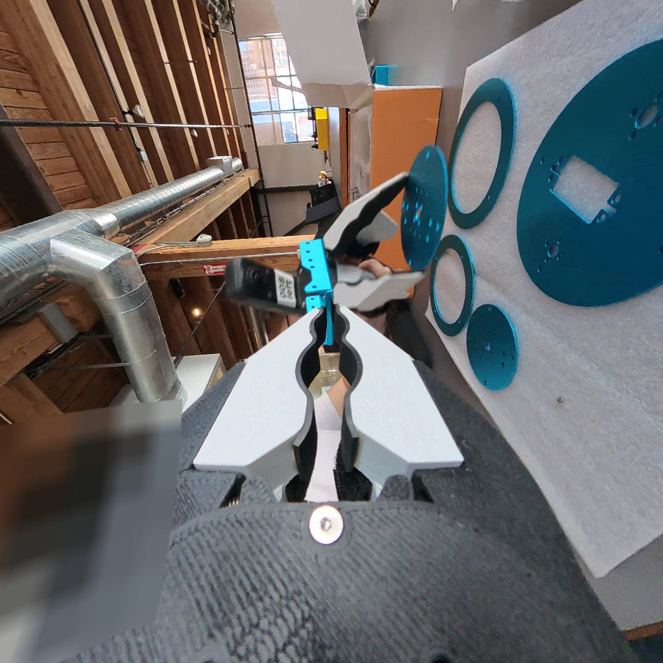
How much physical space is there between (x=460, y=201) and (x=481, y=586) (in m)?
0.34

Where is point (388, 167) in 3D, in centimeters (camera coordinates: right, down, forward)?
(7.7, -22.1, 37.6)

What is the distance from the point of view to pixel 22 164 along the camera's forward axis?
82.12 inches

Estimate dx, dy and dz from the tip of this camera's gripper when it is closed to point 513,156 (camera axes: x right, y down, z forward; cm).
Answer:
(14.2, -12.2, 6.1)

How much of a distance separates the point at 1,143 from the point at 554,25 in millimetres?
3327

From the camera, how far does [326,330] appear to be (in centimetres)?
13.5

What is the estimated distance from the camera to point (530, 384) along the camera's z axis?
0.685 ft

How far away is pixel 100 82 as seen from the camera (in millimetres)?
3103

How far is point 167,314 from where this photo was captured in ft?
12.98

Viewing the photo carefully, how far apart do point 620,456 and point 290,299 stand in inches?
10.98

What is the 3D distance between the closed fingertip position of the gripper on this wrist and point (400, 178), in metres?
0.13

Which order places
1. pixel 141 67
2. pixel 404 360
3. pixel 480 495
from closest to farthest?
pixel 480 495
pixel 404 360
pixel 141 67

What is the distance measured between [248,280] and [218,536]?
243 mm

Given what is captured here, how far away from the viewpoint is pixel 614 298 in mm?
144

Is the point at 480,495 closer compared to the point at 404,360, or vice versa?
the point at 480,495

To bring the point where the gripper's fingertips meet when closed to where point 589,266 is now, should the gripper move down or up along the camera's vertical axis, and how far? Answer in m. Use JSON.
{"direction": "up", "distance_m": 0.023}

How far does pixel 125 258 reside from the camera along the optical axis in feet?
7.10

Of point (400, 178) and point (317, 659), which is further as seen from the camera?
point (400, 178)

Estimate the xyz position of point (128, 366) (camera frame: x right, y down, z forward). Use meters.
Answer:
(-1.791, 0.306, 2.451)

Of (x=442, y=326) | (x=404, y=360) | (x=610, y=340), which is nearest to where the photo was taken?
(x=404, y=360)

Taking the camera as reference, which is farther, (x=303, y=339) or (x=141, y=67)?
(x=141, y=67)

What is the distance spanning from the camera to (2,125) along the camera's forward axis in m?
1.80

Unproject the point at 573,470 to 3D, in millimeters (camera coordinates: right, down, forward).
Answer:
(152, 87, 176)

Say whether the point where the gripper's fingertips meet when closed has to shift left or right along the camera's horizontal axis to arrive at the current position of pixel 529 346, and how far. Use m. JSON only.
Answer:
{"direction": "right", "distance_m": 0.150}

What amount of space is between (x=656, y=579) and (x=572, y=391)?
0.301 feet

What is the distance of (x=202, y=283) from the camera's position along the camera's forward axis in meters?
4.99

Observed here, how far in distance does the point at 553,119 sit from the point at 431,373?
0.20 meters
